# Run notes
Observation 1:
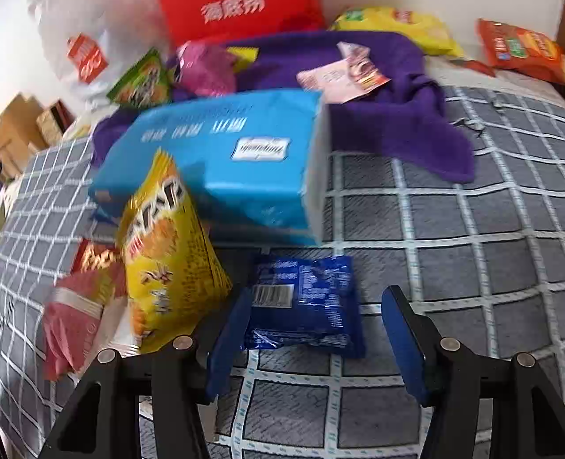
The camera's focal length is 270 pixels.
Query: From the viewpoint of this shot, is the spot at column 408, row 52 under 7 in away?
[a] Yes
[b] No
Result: b
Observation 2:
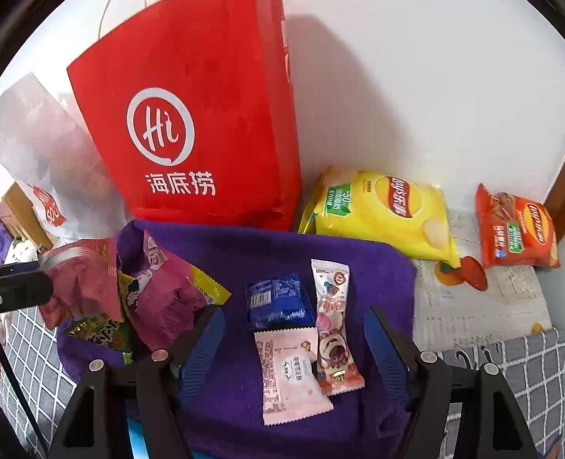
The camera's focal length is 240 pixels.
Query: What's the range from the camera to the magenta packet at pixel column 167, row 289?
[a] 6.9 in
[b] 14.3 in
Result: a
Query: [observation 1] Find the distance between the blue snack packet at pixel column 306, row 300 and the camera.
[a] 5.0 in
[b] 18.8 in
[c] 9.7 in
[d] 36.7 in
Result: a
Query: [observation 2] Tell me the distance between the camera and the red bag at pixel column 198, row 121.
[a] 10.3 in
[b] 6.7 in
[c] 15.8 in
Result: b
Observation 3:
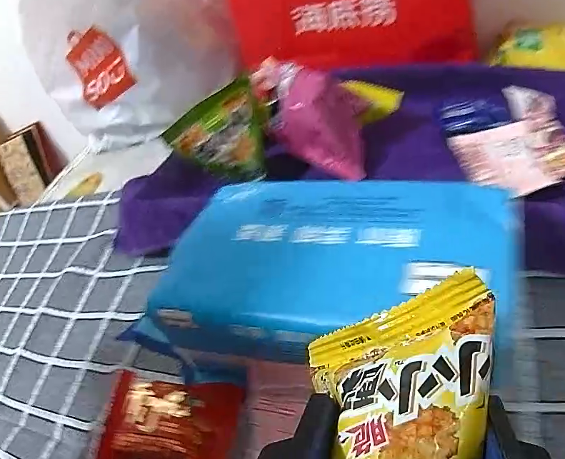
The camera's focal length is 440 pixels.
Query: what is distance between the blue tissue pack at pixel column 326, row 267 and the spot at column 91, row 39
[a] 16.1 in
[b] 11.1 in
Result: a
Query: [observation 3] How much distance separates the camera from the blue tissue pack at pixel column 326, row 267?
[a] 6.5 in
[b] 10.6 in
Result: a
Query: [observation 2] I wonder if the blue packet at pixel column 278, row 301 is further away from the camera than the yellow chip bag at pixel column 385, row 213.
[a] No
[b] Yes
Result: a
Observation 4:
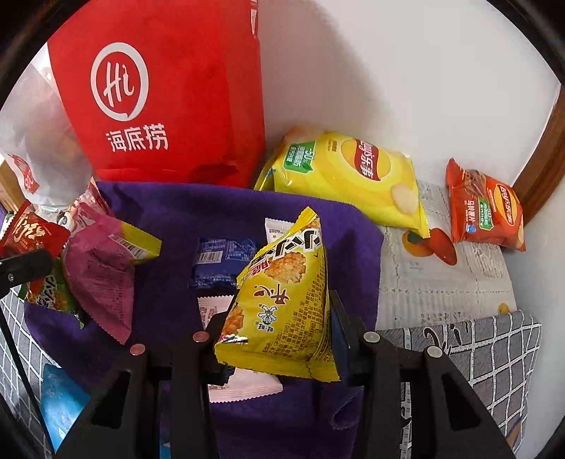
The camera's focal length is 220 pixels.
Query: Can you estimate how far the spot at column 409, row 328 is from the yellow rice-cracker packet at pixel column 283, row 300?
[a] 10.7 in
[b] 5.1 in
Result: b
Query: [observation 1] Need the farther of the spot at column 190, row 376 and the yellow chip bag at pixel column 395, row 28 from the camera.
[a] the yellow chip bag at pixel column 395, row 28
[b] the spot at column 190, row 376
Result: a
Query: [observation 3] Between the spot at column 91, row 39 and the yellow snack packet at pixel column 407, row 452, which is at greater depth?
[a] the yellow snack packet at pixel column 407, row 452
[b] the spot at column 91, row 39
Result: b
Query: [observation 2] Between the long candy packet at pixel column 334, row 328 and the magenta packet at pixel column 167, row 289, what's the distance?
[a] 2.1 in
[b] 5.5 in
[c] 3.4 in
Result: b
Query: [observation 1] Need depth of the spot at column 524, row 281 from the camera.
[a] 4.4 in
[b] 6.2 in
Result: a
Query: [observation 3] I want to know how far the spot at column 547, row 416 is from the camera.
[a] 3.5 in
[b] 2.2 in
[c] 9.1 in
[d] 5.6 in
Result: d
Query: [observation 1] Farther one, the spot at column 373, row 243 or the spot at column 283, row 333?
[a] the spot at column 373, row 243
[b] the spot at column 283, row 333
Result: a
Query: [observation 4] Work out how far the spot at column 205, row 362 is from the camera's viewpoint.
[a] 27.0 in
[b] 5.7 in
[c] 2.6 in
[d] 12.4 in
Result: c
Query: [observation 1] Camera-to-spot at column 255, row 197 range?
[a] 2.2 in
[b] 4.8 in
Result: b
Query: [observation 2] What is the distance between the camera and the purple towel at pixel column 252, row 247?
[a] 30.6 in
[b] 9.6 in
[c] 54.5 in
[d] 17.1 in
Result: b
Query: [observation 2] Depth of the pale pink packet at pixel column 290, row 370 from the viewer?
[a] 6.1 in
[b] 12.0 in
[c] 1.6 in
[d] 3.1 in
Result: a
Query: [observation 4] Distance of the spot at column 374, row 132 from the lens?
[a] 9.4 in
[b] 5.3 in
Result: a
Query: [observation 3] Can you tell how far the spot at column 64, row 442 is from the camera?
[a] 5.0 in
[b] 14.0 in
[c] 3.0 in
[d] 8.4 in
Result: d
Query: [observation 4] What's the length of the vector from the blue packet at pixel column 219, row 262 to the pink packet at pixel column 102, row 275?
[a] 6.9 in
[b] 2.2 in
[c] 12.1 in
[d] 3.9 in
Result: d
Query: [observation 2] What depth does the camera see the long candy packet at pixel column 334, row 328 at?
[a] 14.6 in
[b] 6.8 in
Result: b
